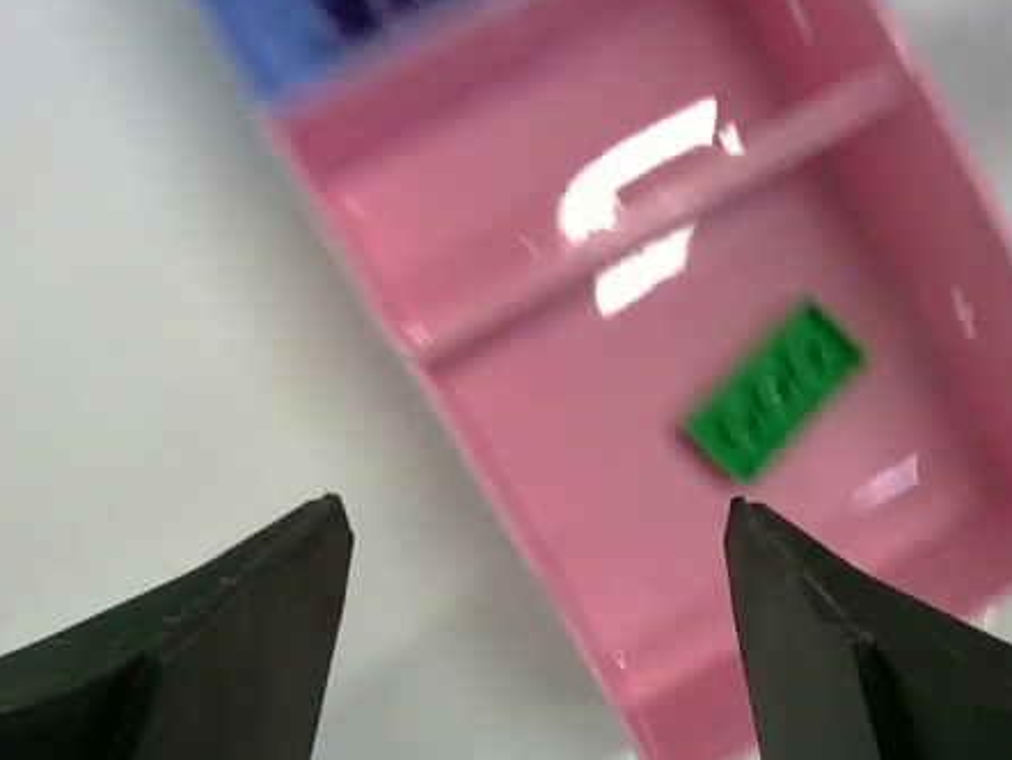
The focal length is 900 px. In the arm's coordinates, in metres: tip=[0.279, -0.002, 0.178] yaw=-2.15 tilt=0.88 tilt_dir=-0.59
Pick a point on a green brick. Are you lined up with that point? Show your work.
Green brick: pixel (772, 392)
Going straight down, the gripper lands at: (546, 469)
Gap right in the image ≈ 0.079 m
Gap up in the image ≈ 0.027 m
Image right, in the arm's axes = (cos(yaw), sin(yaw)) = (cos(-2.15), sin(-2.15)) = (-0.547, -0.837)
Image up, in the arm's axes = (-sin(yaw), cos(yaw)) = (0.837, -0.547)
Move = gap right * image right + gap up * image up = 0.079 * (-0.547, -0.837) + 0.027 * (0.837, -0.547) = (-0.021, -0.081) m
Target = tip + move = (0.279, -0.002) + (-0.021, -0.081) = (0.258, -0.083) m
Length of the move = sqrt((-0.021)^2 + (-0.081)^2) = 0.084 m
Lined up (within 0.02 m)? 0.084 >= 0.02, so no
